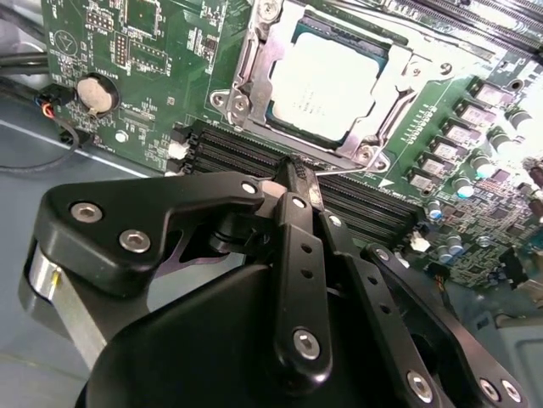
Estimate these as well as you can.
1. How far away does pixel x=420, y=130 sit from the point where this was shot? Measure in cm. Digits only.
17.0
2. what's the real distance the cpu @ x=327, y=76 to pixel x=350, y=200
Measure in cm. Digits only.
7.9
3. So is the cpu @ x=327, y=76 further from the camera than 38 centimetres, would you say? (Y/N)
N
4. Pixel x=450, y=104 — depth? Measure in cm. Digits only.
15.9
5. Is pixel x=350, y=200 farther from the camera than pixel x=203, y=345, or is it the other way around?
pixel x=350, y=200
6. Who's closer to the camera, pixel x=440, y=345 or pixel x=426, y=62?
pixel x=440, y=345
